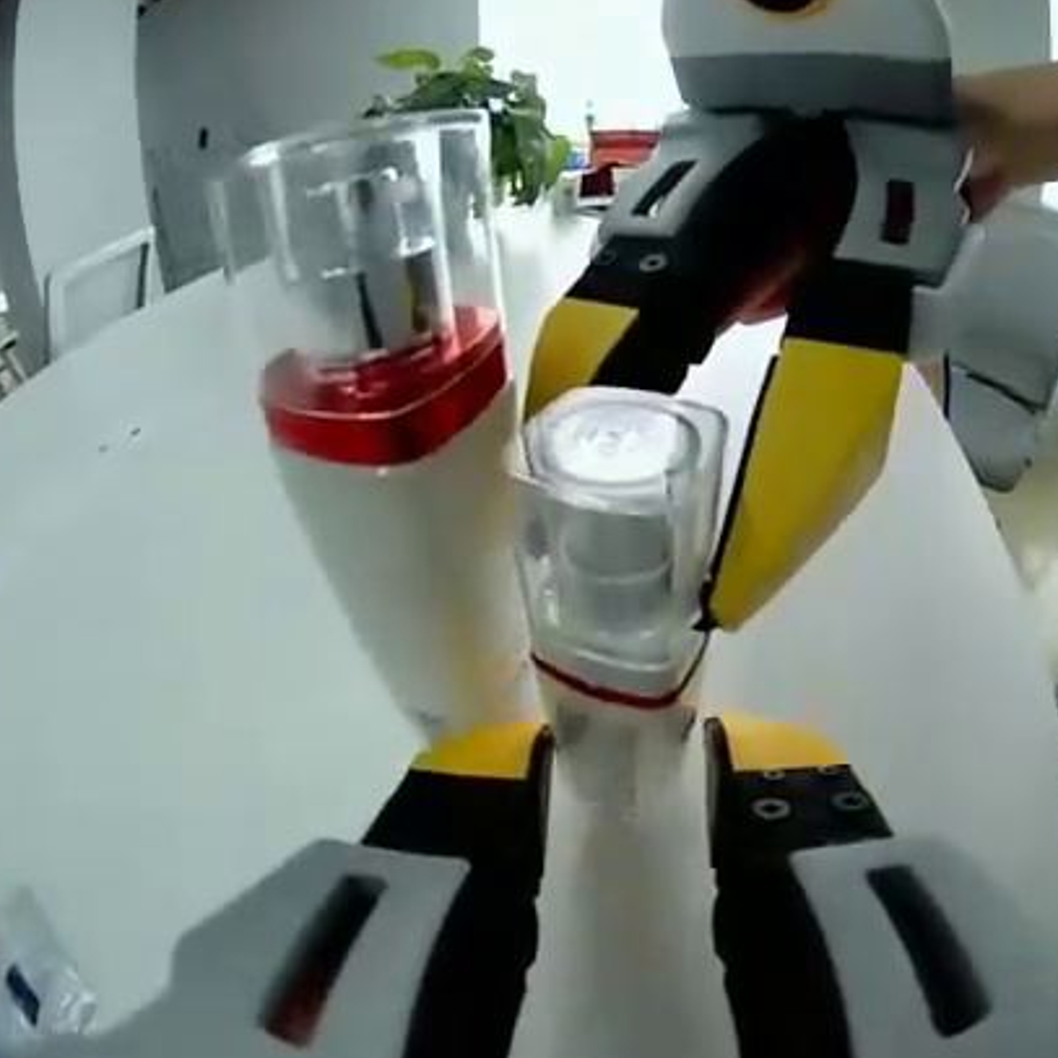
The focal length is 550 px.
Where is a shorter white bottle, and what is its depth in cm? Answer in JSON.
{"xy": [617, 474], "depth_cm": 7.3}
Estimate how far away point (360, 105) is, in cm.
196.3
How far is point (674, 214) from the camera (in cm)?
11.9
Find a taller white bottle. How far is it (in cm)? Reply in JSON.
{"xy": [352, 227], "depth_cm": 6.4}
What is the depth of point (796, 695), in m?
0.169
